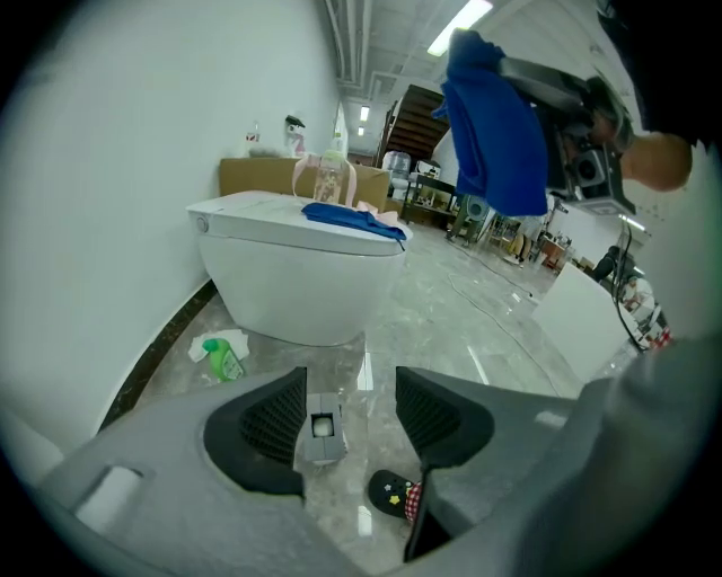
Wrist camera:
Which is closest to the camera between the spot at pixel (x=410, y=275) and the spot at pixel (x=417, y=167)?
The spot at pixel (x=410, y=275), I think.
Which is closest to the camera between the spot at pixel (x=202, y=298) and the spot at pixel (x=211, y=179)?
The spot at pixel (x=211, y=179), I think.
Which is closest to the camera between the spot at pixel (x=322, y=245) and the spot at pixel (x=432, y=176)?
The spot at pixel (x=322, y=245), I think.
